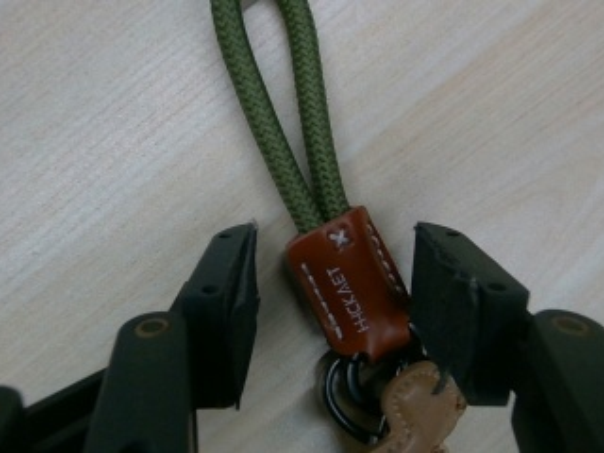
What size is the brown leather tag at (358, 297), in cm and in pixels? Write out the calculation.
Real span ≈ 3.4 cm
Endpoints: (321, 227), (388, 354)
Apparent span = sqrt((388 - 321)^2 + (354 - 227)^2) = 144 px
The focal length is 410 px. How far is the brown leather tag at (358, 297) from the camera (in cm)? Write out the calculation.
Depth = focal length * real span / apparent span = 410 * 3.4 / 144 = 9.7 cm
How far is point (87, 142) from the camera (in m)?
0.099
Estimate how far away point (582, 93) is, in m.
0.116
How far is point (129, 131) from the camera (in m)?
0.101
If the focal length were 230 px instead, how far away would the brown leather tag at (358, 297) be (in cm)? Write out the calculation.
Depth = focal length * real span / apparent span = 230 * 3.4 / 144 = 5.4 cm
